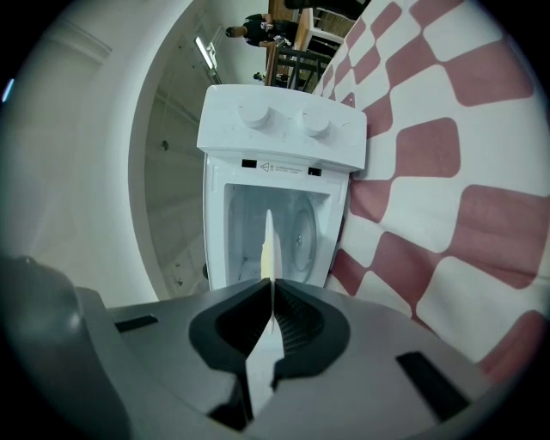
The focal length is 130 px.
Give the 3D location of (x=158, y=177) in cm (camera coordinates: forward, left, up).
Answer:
(215.3, 250.4, 84.9)

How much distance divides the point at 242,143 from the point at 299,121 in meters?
0.08

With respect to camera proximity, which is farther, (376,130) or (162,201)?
(162,201)

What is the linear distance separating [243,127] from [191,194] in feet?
13.76

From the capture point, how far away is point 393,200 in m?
0.13

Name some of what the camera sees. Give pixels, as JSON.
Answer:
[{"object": "plate", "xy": [267, 241]}]

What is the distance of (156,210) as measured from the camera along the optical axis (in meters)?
2.23

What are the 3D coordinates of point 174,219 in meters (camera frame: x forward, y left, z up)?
(2.869, 2.611, -0.063)

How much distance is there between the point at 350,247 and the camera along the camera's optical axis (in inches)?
8.43

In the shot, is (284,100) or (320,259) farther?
(320,259)

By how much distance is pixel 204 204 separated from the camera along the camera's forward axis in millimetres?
192

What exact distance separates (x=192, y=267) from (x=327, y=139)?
459.6 cm

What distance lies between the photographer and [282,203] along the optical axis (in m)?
0.46

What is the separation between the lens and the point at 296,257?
0.36m

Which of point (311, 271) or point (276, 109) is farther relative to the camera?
point (311, 271)

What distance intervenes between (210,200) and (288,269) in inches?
13.78

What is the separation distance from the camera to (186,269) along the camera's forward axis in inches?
127.71

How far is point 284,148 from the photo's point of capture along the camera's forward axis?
153 mm
